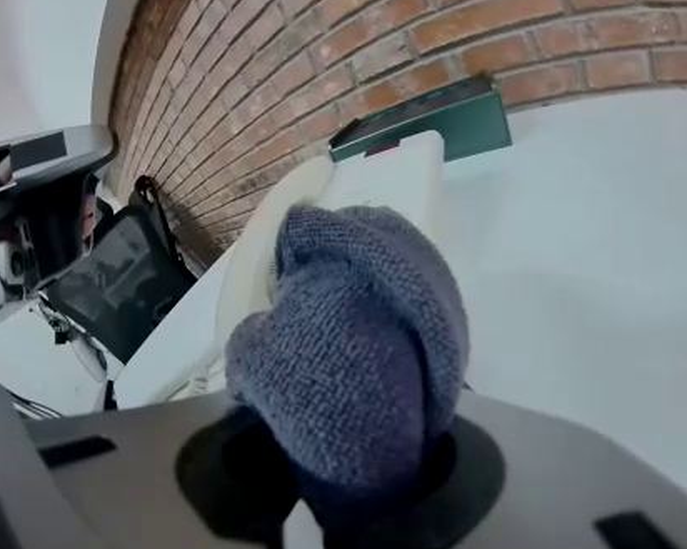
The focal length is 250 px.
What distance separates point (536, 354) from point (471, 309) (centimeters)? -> About 5.0 cm.
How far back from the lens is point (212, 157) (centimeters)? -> About 74.2 cm.
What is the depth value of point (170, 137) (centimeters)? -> About 76.3 cm.
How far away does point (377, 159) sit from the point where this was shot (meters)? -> About 0.216 m.
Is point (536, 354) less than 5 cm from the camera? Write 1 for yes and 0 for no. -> 0
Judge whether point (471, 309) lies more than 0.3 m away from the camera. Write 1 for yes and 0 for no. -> 0
